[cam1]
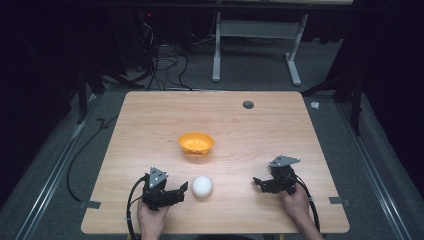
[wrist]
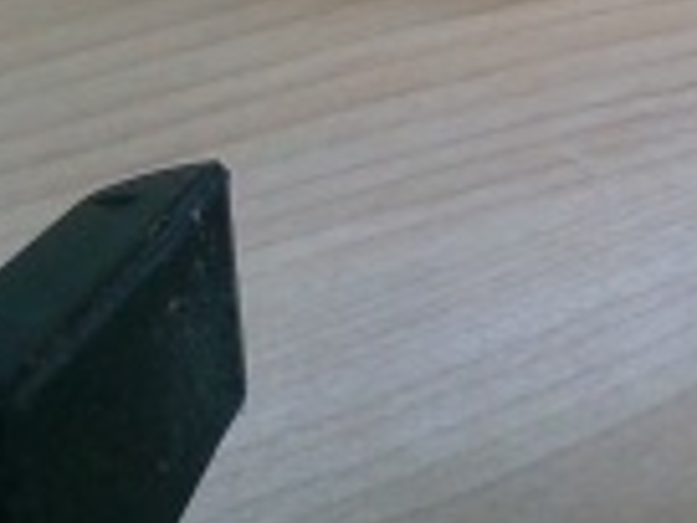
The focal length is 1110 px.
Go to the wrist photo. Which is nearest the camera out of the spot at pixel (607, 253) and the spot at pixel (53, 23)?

the spot at pixel (607, 253)

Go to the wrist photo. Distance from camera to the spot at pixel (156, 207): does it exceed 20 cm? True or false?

false

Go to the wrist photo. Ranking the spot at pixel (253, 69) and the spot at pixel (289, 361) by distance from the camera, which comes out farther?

the spot at pixel (253, 69)

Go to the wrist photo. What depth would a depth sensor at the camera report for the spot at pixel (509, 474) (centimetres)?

14.9 cm

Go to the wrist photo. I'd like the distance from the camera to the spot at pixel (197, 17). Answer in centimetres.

19.1 cm

